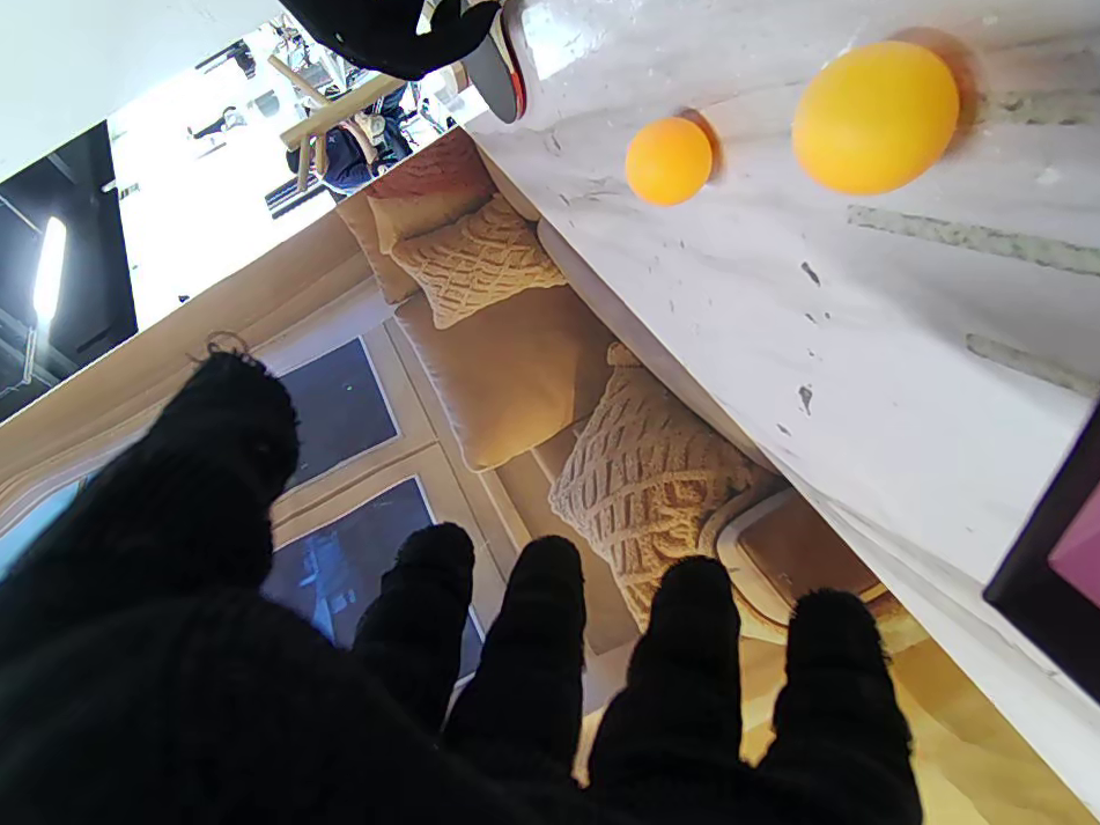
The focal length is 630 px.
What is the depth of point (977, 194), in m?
0.179
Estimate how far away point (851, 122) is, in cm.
16.8
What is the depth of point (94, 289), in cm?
438.9
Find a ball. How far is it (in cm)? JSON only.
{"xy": [879, 103], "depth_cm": 16.3}
